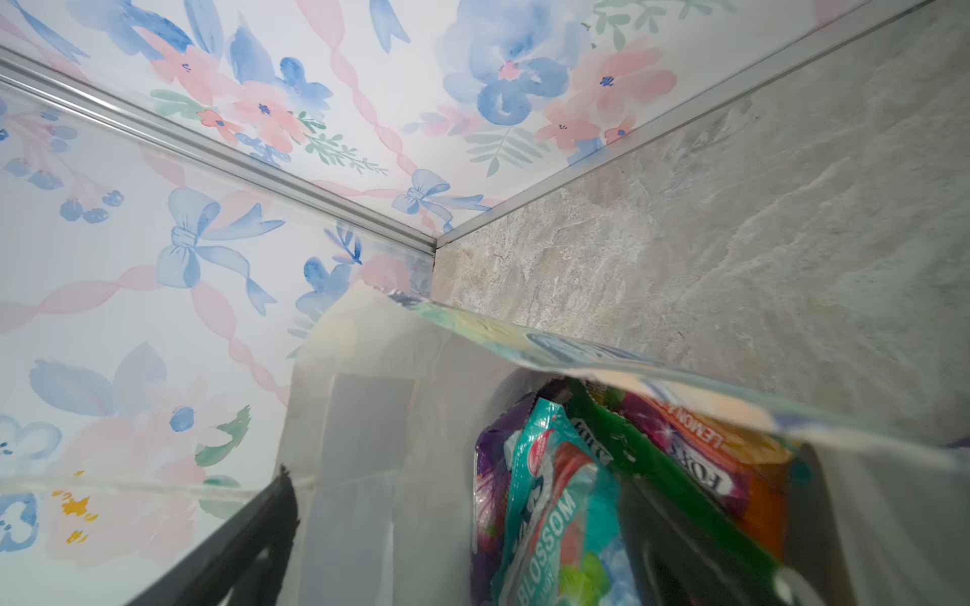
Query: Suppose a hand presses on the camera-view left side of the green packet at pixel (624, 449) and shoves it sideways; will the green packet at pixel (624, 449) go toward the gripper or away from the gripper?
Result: away from the gripper
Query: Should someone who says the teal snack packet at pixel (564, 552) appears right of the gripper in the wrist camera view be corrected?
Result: no
